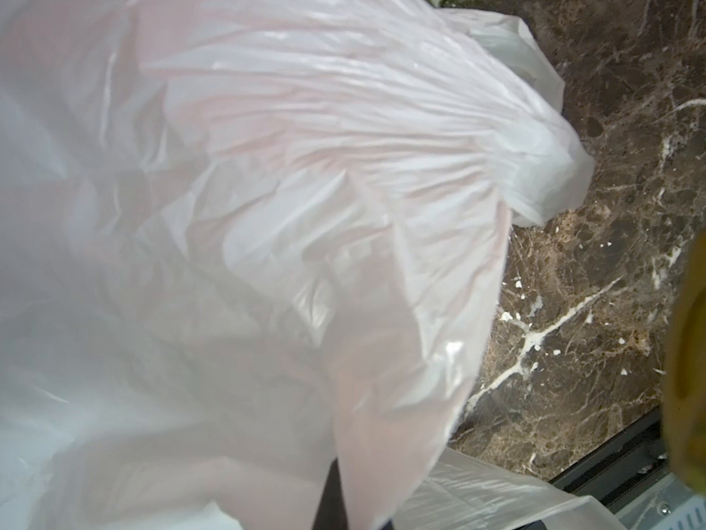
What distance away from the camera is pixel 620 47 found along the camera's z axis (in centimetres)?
31.8

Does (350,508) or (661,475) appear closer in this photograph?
(350,508)

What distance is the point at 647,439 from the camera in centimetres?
32.5

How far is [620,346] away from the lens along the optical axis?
12.61 inches

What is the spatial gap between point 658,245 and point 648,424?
0.154m

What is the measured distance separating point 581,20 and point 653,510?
0.415 meters

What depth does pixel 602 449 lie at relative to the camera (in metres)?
0.316

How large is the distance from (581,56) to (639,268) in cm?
18.2

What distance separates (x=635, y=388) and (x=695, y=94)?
0.856 ft

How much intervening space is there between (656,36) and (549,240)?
0.202 m

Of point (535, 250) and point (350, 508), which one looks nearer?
point (350, 508)

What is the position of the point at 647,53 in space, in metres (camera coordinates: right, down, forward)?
(0.263, -0.177, 0.324)

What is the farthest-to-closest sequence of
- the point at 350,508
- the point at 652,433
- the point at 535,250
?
the point at 652,433, the point at 535,250, the point at 350,508

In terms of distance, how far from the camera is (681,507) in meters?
0.330

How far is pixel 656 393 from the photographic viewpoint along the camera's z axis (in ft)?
1.078

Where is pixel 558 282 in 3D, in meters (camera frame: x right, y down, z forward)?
(0.177, 0.014, 0.307)

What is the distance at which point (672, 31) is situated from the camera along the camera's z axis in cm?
33.0

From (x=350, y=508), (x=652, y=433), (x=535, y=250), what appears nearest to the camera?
(x=350, y=508)

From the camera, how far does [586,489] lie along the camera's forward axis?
0.313 m

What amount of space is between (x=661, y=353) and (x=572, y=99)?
9.09 inches

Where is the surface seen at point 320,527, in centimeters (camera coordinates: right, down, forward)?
(-0.7, 4.9, 6.8)

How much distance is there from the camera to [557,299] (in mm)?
307
